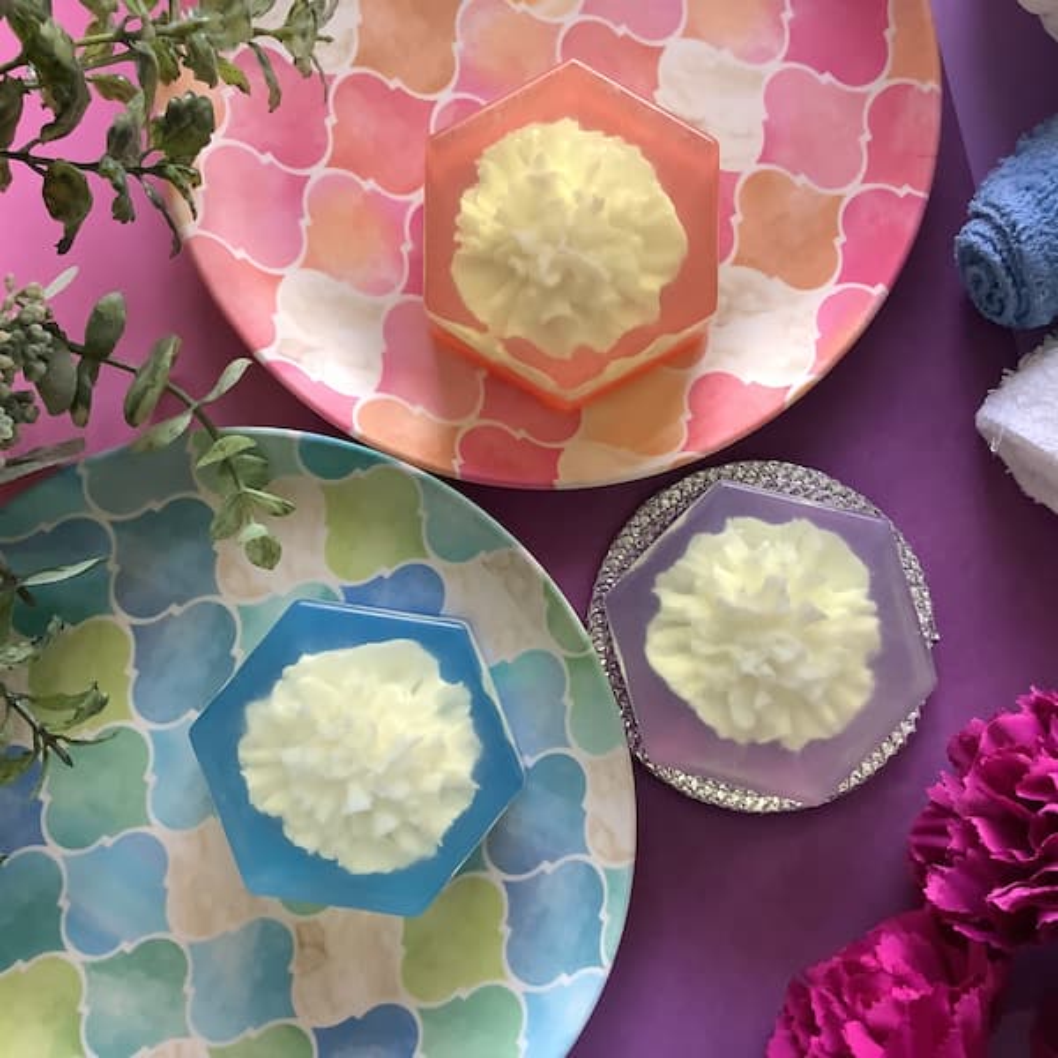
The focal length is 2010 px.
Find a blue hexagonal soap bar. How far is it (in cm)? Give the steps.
Location: (268, 829)
Edge pixels: (247, 886), (469, 628)
Apparent size = √((469 - 247)² + (886 - 628)²) = 340 px
True size ≈ 8.7 cm
Depth = focal length · true size / apparent size = 2010 · 8.7 / 340 = 51.4 cm
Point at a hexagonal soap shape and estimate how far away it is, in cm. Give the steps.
Location: (572, 235)
Edge pixels: (551, 404), (589, 69)
Apparent size = √((589 - 551)² + (404 - 69)²) = 337 px
True size ≈ 8.7 cm
Depth = focal length · true size / apparent size = 2010 · 8.7 / 337 = 51.9 cm
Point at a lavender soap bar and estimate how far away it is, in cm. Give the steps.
Location: (767, 640)
Edge pixels: (623, 577), (916, 704)
Apparent size = √((916 - 623)² + (704 - 577)²) = 319 px
True size ≈ 8.4 cm
Depth = focal length · true size / apparent size = 2010 · 8.4 / 319 = 52.9 cm
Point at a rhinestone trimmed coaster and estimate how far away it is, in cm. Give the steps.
Location: (655, 528)
Edge pixels: (736, 464), (750, 810)
Apparent size = √((750 - 736)² + (810 - 464)²) = 346 px
True size ≈ 9.6 cm
Depth = focal length · true size / apparent size = 2010 · 9.6 / 346 = 55.8 cm
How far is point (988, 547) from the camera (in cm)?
56.9
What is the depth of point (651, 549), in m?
0.54
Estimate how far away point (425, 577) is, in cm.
54.2
